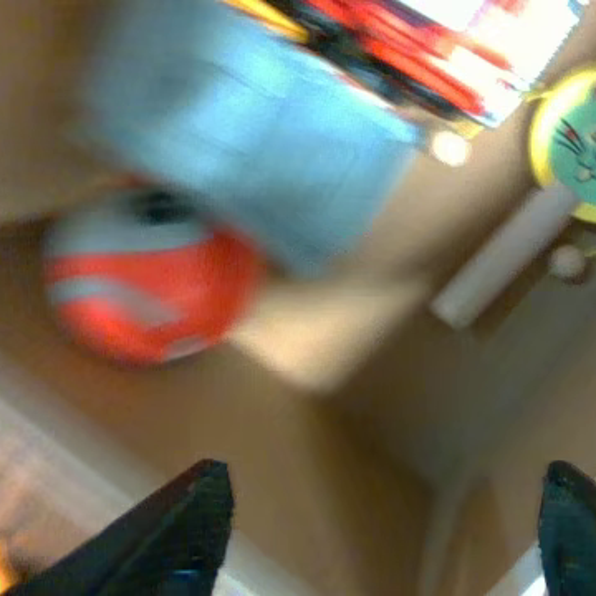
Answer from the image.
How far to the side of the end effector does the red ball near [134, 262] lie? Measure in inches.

About 2.8in to the left, I think.

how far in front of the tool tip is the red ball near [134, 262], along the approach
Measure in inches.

3.0in forward.

